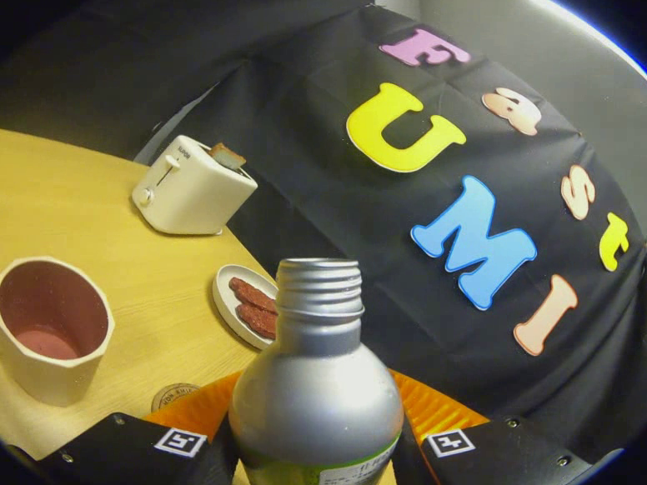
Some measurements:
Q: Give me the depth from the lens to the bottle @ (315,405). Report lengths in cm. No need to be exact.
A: 7
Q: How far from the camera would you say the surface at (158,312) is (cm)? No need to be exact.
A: 27
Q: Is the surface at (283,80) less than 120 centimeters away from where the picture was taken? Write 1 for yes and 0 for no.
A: 1
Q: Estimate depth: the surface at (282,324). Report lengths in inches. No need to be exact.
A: 3
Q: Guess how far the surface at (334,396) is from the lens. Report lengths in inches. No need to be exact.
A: 3
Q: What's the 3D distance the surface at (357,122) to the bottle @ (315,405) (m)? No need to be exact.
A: 0.80
